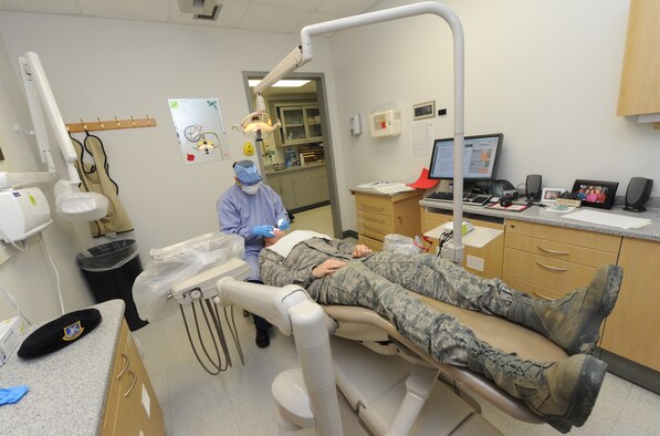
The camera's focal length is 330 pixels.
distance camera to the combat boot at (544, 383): 82.3 centimetres
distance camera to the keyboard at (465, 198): 209.4 centimetres
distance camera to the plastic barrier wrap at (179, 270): 130.0 centimetres
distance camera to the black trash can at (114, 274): 216.5 centimetres
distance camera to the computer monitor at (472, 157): 214.7 centimetres
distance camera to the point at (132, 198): 249.6 centimetres
